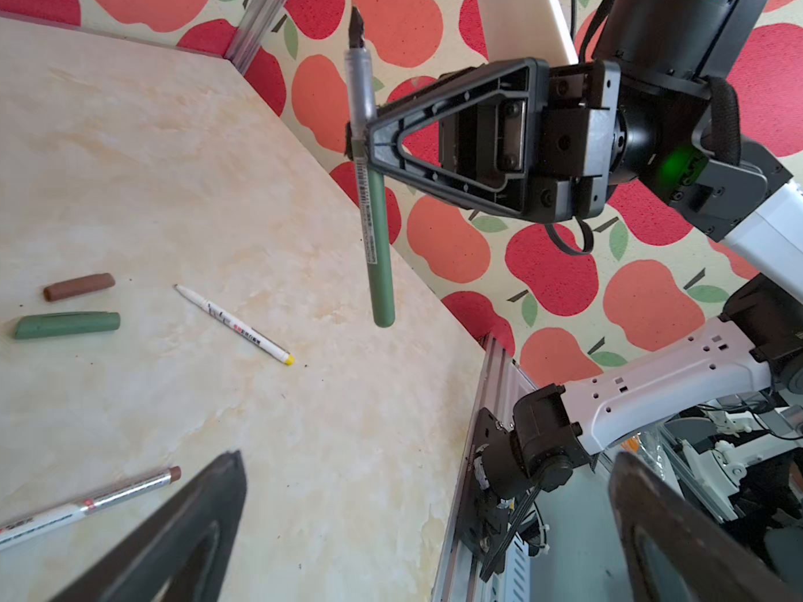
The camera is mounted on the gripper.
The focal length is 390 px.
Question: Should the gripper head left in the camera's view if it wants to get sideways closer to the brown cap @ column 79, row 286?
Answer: yes

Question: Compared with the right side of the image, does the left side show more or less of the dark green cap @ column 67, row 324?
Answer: more

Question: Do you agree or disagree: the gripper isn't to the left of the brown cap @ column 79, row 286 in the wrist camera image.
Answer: agree

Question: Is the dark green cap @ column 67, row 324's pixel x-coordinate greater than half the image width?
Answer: no

